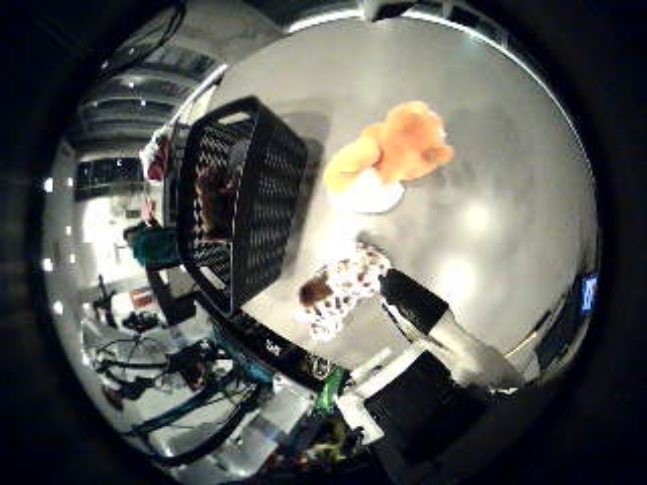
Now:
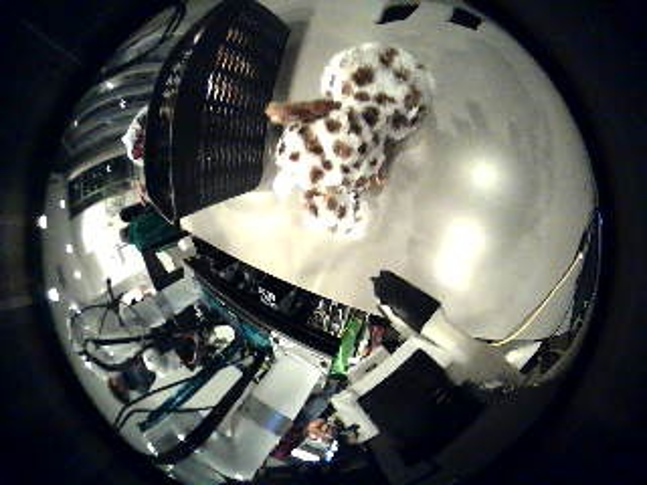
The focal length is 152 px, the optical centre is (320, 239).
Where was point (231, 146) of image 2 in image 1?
[262, 269]
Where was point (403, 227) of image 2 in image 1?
[365, 327]
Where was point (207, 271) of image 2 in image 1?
[219, 316]
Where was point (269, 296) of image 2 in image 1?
[274, 347]
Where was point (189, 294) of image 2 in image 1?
[201, 330]
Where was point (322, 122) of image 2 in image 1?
[320, 302]
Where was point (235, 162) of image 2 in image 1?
[264, 276]
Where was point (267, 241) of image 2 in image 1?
[278, 314]
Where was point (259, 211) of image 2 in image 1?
[274, 295]
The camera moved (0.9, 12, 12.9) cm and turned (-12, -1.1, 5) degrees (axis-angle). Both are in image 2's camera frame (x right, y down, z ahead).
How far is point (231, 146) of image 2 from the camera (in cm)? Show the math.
Same point in image 1: (262, 269)
Lens distortion: too large to triangulate
Estimated depth ≈ 15.0 cm
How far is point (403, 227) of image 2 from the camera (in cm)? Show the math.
Same point in image 1: (365, 327)
Lens distortion: too large to triangulate
Estimated depth ≈ 16.3 cm
